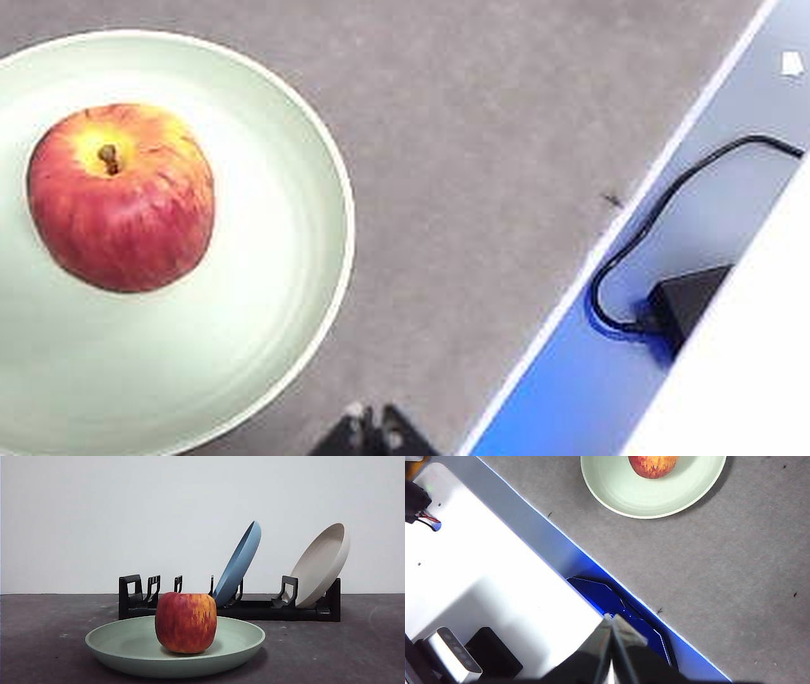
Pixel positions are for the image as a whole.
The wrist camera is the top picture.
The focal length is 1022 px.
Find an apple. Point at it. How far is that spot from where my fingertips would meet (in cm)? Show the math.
Where the fingertips would meet: pixel (371, 441), depth ≈ 13.3 cm
Apple: pixel (120, 197), depth ≈ 39.4 cm
Forward = object depth − fingertip depth = 39.4 − 13.3 = 26.1 cm
Right of the fingertips ≈ -9.7 cm
Down from the fingertips ≈ -4.1 cm
Total distance = √(forward² + right² + down²) = √(26.1² + (-9.7)² + (-4.1)²) = 28.1 cm
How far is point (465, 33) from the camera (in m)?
0.508
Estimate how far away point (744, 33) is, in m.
0.514
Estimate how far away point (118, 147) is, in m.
0.402
